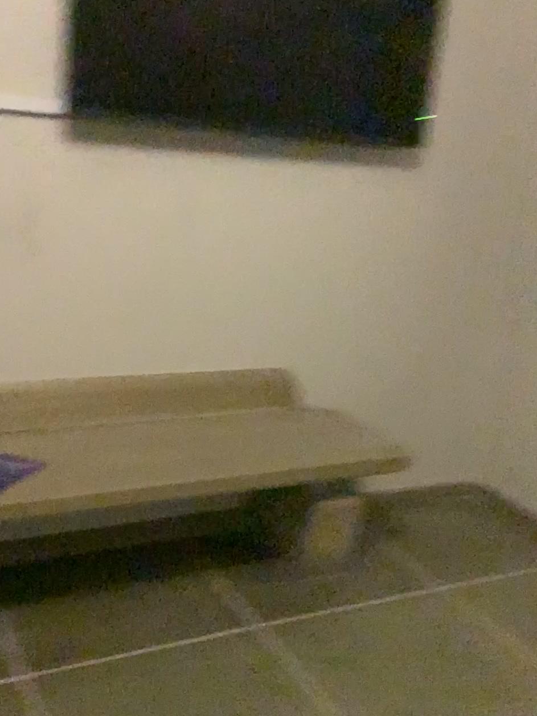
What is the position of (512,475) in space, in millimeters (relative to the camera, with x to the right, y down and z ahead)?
(963, 462, 3572)

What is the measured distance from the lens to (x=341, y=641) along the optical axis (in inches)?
104

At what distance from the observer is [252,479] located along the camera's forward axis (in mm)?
2688

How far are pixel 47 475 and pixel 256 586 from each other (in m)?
0.81

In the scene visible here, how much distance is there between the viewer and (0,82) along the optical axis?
2559 mm

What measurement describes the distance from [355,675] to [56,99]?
5.97ft

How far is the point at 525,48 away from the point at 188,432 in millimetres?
1907

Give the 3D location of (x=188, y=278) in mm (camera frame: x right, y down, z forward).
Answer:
(-264, -261, 3019)

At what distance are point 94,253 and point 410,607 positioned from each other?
1.49 m

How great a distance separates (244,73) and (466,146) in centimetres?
101

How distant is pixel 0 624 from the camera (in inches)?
101

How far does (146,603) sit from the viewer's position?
2750 millimetres

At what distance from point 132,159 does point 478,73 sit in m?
1.39

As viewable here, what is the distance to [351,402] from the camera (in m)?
3.51

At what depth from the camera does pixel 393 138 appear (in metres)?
3.19

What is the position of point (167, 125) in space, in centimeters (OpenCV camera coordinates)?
(-31, -71, 279)

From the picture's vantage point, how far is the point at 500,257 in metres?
3.58

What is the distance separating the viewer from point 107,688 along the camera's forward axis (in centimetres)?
232
